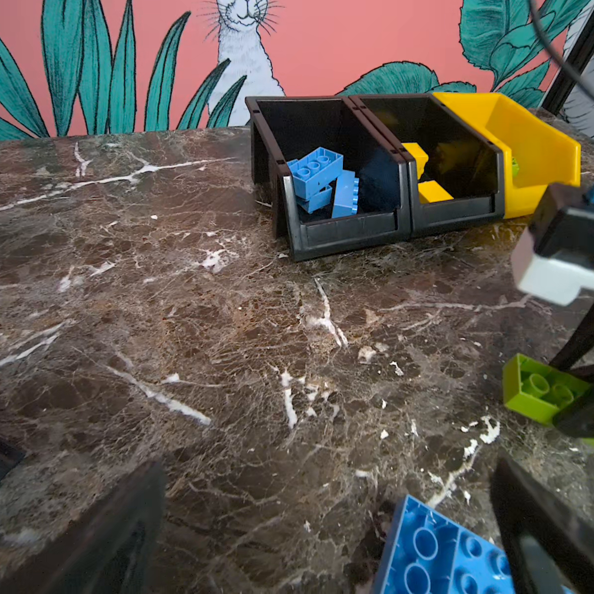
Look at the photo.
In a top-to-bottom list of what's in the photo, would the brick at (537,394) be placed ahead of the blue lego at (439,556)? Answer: yes
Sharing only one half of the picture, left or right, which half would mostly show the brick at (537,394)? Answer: right
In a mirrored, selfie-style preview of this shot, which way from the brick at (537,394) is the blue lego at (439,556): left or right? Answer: right
